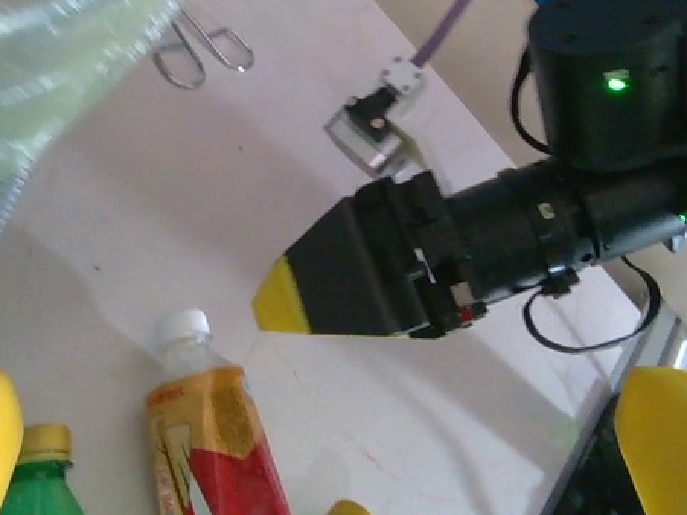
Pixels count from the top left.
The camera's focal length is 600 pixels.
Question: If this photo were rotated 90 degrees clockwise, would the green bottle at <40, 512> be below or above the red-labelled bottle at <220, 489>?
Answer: Above.

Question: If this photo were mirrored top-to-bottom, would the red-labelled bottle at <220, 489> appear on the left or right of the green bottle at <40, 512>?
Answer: Right.

